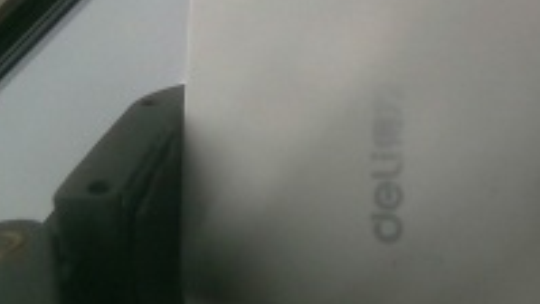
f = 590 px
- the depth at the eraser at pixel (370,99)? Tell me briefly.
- The eraser at pixel (370,99) sits 8.8 cm from the camera.
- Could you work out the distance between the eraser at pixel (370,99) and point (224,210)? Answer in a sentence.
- The 3D distance between the eraser at pixel (370,99) and point (224,210) comes to 2.7 cm.
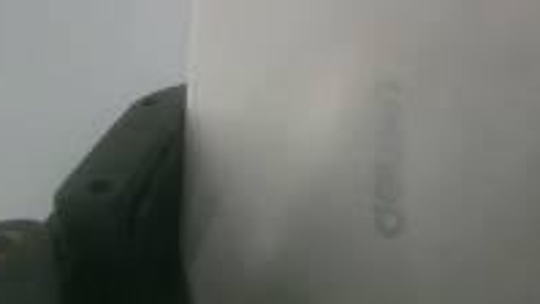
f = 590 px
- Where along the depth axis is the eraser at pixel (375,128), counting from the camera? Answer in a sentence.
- The distance between the lens and the eraser at pixel (375,128) is 8.8 cm.
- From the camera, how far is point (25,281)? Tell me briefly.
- The camera is separated from point (25,281) by 6.4 cm.
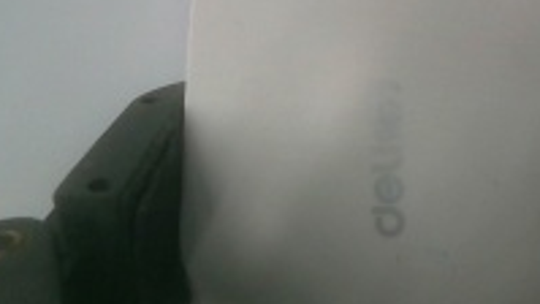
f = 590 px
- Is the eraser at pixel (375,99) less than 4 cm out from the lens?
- No.
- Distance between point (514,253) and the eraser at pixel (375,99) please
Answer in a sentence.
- The direct distance between point (514,253) and the eraser at pixel (375,99) works out to 3.0 cm.
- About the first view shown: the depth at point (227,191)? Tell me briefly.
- In camera coordinates, point (227,191) has a depth of 8.9 cm.
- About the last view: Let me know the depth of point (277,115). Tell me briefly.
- Point (277,115) sits 8.9 cm from the camera.
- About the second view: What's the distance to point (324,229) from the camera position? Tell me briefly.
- The camera sees point (324,229) at a depth of 8.7 cm.
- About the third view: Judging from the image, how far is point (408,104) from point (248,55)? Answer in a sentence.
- Taking depth into account, point (408,104) and point (248,55) are 2.6 cm apart.
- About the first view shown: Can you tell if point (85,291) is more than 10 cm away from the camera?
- No.
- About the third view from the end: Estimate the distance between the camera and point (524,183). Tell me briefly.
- Point (524,183) lies at roughly 8.7 cm from the camera.
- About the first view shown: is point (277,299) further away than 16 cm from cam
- No.
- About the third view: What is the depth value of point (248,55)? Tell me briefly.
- The distance between the lens and point (248,55) is 9.0 cm.
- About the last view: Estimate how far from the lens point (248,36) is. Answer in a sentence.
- The distance from the camera to point (248,36) comes out to 9.1 cm.
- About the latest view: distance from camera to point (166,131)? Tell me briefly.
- Point (166,131) lies at roughly 8.6 cm from the camera.
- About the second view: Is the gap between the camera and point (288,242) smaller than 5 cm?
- No.
